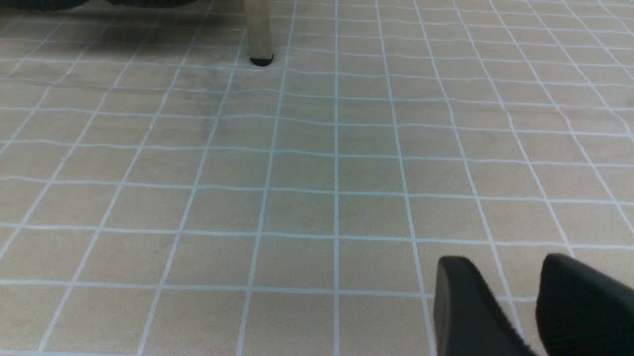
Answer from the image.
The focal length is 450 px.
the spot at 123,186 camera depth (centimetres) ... 31.2
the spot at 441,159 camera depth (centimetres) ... 34.5
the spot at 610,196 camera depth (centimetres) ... 32.0
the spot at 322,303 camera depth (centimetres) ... 25.0
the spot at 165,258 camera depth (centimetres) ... 26.8
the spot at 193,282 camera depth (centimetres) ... 25.8
